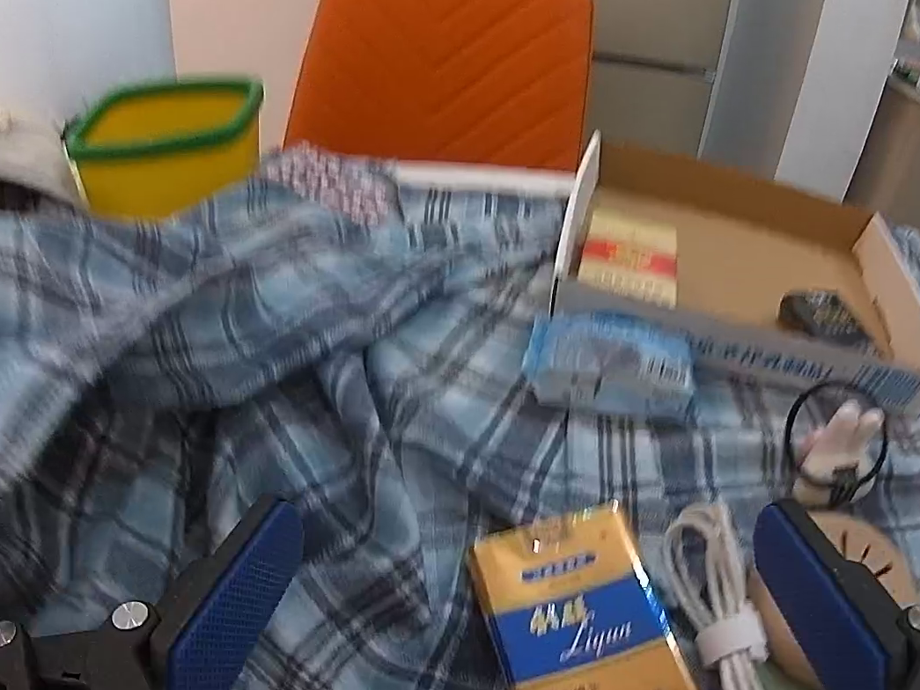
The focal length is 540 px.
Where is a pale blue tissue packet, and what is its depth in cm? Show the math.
Pixel: (602, 363)
Edges: (526, 352), (693, 376)
Apparent size = √((693 - 526)² + (376 - 352)²) = 169 px
Real size ≈ 7.6 cm
Depth = focal length · real size / apparent size = 540 · 7.6 / 169 = 24.3 cm
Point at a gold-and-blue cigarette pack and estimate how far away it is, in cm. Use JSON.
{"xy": [577, 620], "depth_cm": 15.2}
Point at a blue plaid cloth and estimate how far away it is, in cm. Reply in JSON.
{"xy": [108, 458], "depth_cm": 15.3}
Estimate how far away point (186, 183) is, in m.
0.27
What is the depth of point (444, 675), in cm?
15.2
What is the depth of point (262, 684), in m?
0.13
